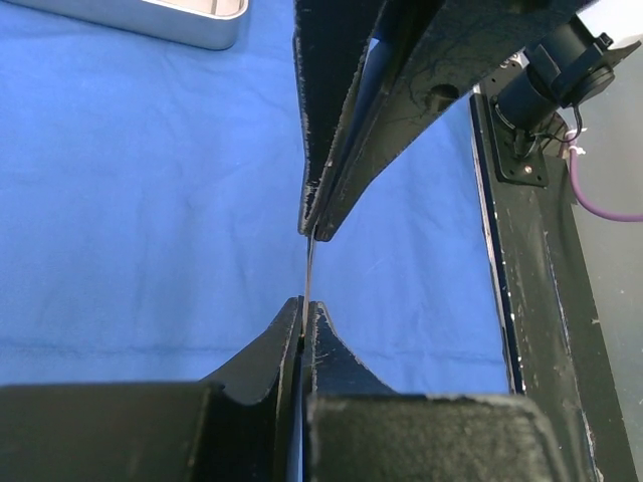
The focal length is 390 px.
Pixel column 592, row 334 is at a depth of 41.0 cm.
The distance separating pixel column 310, row 349 and pixel column 616, row 274 is roughly 50.7 cm.
Looking through the camera, pixel column 244, row 144 is about 36.7 cm away.
With pixel column 430, row 86 set to zero depth, pixel column 138, row 295 sits at 19.6 cm.
In terms of distance to the camera, between pixel column 310, row 349 and pixel column 543, row 155 the larger belongs to pixel column 543, row 155.
The depth of pixel column 616, row 274 is 46.2 cm.
